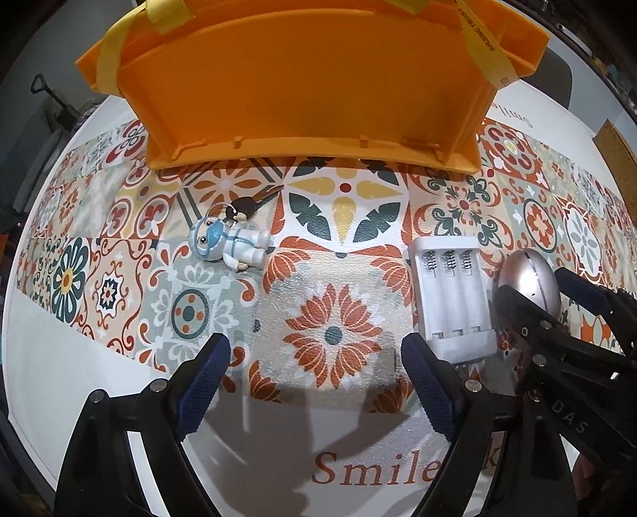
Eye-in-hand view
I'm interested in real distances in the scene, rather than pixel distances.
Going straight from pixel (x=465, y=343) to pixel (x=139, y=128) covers 417 mm.
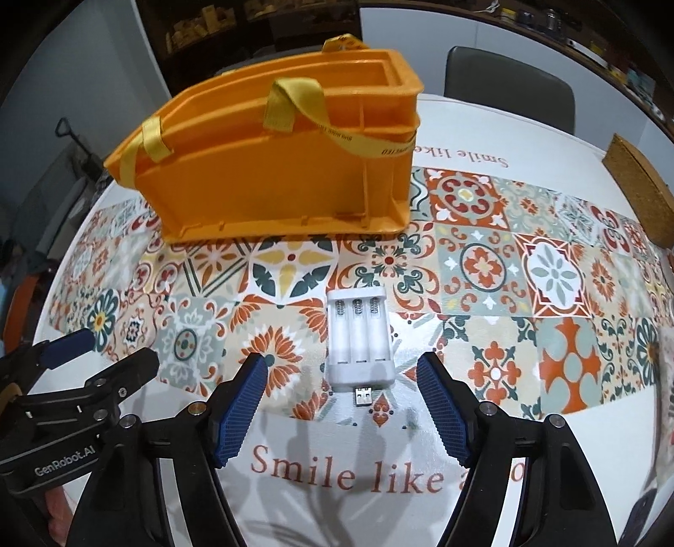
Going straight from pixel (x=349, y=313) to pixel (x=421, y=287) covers 67 mm.
